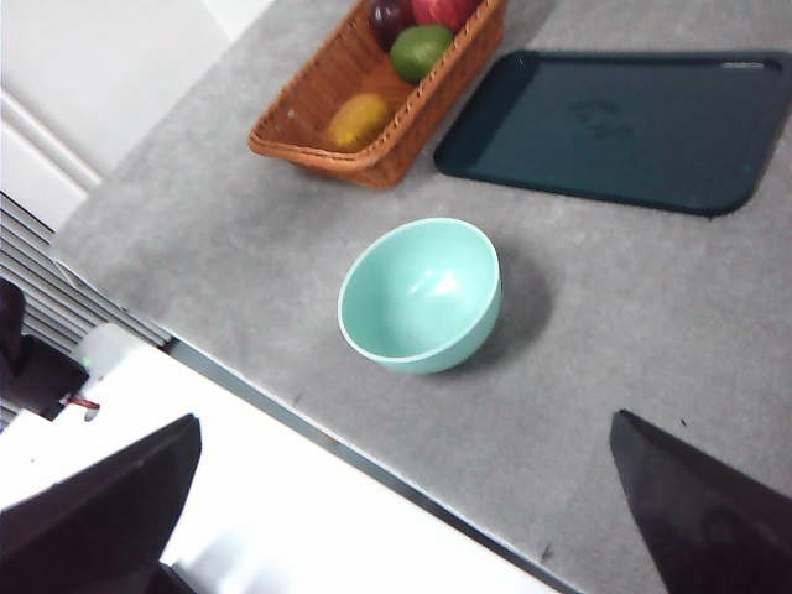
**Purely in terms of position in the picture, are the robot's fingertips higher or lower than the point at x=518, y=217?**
lower

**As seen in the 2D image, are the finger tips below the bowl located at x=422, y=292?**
yes

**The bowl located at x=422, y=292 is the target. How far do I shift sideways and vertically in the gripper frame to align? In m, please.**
right 0.013 m, down 0.084 m

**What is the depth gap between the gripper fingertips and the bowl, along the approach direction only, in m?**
about 0.305 m

